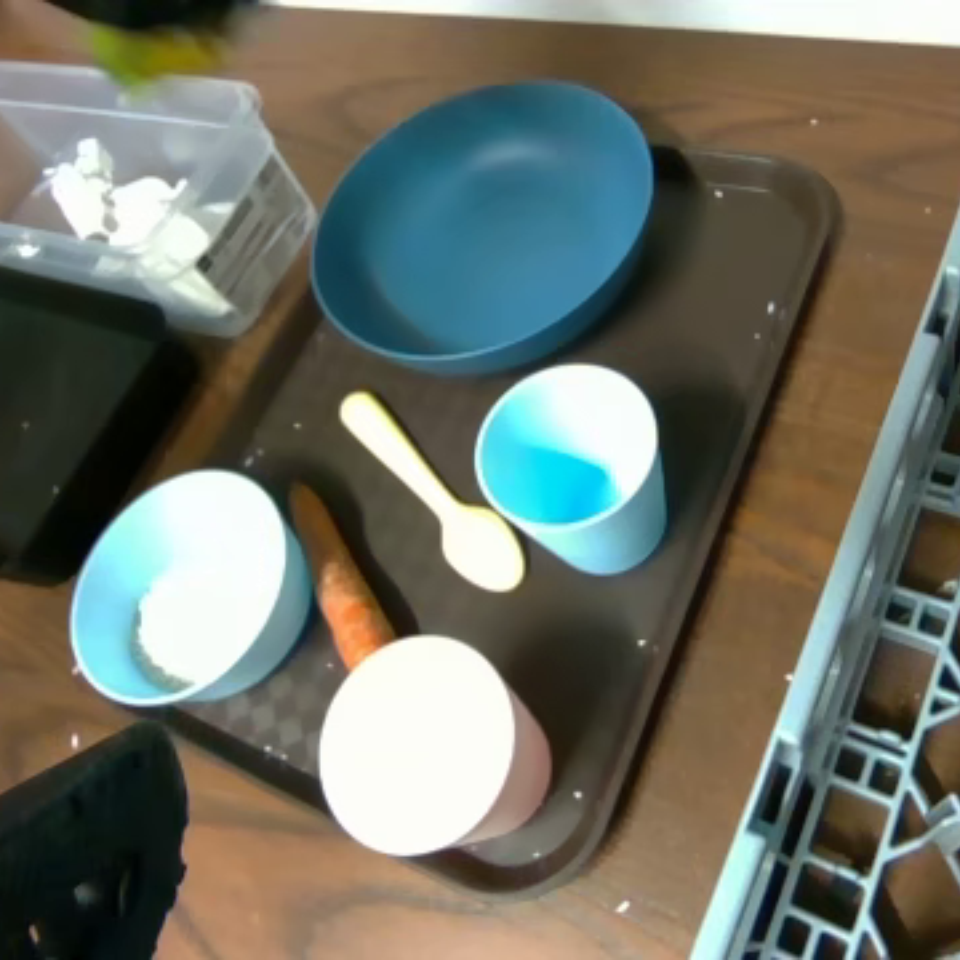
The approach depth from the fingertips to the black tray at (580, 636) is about 266 mm.
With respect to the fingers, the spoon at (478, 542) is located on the left.
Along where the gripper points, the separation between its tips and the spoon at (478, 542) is 308 mm.
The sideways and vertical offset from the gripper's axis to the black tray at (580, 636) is 7 mm to the left and 165 mm down.
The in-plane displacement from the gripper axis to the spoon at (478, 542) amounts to 59 mm to the left and 139 mm down.
